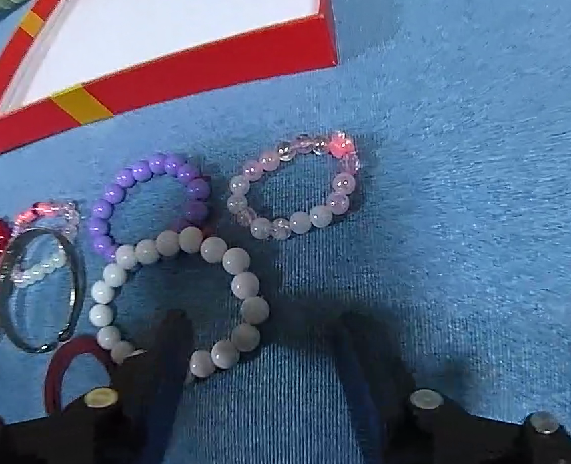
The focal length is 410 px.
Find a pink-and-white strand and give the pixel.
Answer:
(49, 213)

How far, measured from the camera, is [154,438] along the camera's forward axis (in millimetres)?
76

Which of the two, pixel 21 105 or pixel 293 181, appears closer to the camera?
pixel 293 181

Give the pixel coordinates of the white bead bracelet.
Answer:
[184, 300]

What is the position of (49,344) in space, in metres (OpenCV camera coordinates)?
(-0.108, 0.053, 0.163)

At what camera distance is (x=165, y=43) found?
0.219 m

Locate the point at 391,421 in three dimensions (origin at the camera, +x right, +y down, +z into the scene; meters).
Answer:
(0.022, 0.038, 0.074)

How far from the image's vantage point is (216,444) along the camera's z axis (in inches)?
5.06

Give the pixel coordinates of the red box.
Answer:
(184, 75)

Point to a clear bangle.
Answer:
(43, 289)

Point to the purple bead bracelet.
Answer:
(148, 202)

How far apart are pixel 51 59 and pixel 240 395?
29.1cm

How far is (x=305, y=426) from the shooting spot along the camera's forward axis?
4.88 inches

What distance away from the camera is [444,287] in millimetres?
127

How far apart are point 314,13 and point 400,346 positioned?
0.553ft

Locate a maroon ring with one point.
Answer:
(69, 374)

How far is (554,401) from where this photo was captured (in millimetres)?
102

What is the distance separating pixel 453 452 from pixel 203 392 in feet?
0.316

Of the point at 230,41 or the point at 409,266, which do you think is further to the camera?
the point at 230,41

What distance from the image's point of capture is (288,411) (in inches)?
5.01

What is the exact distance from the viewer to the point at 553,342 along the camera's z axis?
0.109 m

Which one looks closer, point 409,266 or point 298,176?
point 409,266

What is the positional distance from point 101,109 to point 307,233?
0.458ft
